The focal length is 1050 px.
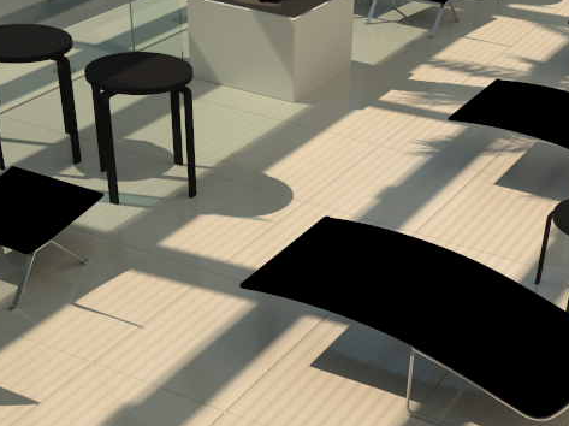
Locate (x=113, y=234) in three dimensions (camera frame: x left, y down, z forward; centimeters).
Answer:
(107, 15, 683)

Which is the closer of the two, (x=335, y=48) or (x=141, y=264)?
(x=141, y=264)

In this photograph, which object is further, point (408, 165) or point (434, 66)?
point (434, 66)

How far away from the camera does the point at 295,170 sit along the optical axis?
305 inches

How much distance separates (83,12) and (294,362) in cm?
457

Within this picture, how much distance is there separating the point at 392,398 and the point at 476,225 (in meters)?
2.08

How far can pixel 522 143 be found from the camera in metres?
8.29

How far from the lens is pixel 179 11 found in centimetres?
943

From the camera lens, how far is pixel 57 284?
6259 millimetres

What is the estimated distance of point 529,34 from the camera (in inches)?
420

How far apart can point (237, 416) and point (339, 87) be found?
462cm

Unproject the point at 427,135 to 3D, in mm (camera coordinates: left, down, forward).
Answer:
(-1104, -576, 8385)

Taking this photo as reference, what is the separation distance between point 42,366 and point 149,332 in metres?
0.62

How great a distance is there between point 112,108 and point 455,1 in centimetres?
442

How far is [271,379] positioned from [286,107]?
376 centimetres

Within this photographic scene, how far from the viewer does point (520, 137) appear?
8.39 m

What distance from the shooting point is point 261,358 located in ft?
18.4

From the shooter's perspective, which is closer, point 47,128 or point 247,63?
point 47,128

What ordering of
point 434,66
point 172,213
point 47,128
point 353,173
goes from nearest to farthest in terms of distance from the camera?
point 172,213 < point 353,173 < point 47,128 < point 434,66

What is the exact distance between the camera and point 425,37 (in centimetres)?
1047

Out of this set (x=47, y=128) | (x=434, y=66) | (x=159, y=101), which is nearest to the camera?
(x=47, y=128)

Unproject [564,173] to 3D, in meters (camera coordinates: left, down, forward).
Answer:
(-2.04, -0.28, 7.81)

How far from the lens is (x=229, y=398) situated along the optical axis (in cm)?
527
